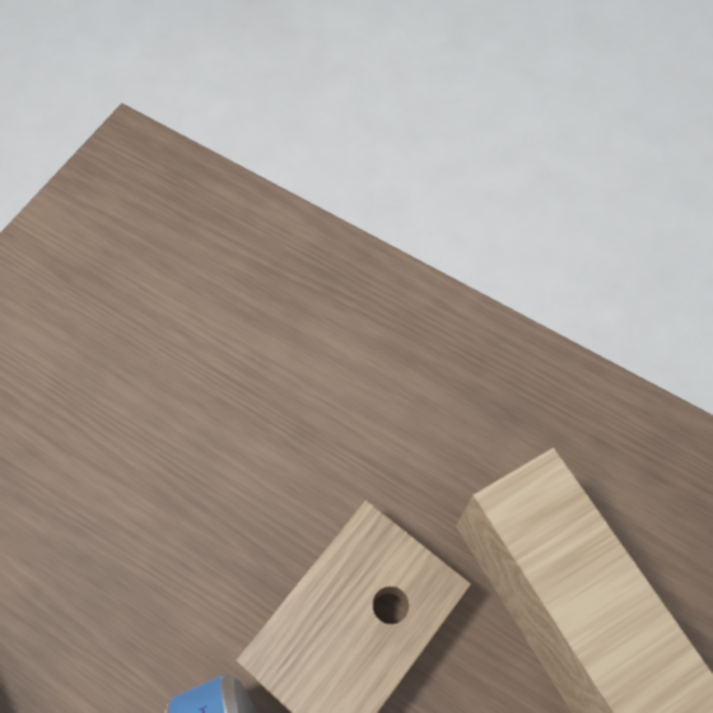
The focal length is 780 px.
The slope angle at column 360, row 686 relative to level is 0 degrees.
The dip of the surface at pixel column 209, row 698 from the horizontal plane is 53 degrees.
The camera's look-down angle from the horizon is 67 degrees.
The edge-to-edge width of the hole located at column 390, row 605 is 0.8 inches.
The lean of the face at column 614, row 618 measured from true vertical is 90 degrees.
